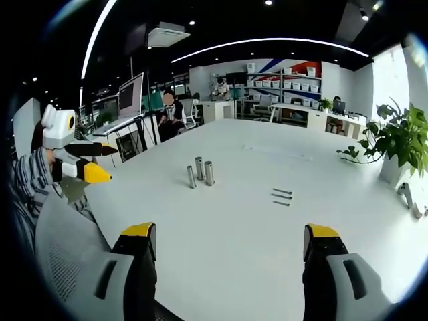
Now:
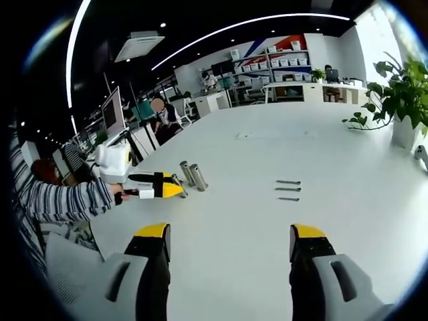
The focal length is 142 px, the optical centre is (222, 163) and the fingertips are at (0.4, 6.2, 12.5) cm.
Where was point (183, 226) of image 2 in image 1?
[191, 212]
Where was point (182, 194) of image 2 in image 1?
[191, 185]
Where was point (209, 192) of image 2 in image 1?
[216, 188]
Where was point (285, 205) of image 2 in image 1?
[278, 208]
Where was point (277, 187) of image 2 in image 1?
[272, 193]
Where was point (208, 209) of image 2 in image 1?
[214, 201]
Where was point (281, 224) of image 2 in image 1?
[274, 225]
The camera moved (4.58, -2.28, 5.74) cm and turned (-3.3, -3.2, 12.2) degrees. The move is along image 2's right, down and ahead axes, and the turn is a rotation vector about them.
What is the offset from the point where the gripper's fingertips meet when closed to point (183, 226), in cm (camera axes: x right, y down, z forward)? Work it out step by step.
In image 1: (191, 212)
Lens distortion: too large to triangulate
Depth by eye ≈ 25.1 cm
Right of the camera ≈ -7.7 cm
Down from the camera ≈ 12.3 cm
From the fingertips = (right, down, depth) - fingertips = (-7.7, 12.3, 25.1) - (0.4, 6.2, 12.5) = (-8.1, 6.1, 12.6) cm
Would closing now pinch that exact spot? no
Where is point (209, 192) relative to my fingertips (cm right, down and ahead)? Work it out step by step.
In image 1: (216, 188)
Lens distortion: small
With the camera's turn undone = (216, 188) rotated by (3.3, 3.2, -12.2) degrees = (228, 180)
Parallax in x = 228 - 209 = 19 px
Pixels from centre = 228 - 222 = 6 px
Depth = (focal length * move right - pixels from centre * move ahead) / parallax = (142 * 4.58 - 6 * 5.74) / 19 = (650.36 - 34.44) / 19 = 615.92 / 19 = 32.4 cm
Right of the camera = (x - centre x) * depth / focal length = (209 - 222) * 32.4 / 142 = -3.0 cm
Down from the camera = (y - centre y) * depth / focal length = (192 - 163) * 32.4 / 142 = 6.6 cm
From the fingertips = (right, down, depth) - fingertips = (-3.0, 6.6, 32.4) - (0.4, 6.2, 12.5) = (-3.4, 0.4, 19.9) cm
Would closing now pinch that exact spot? no
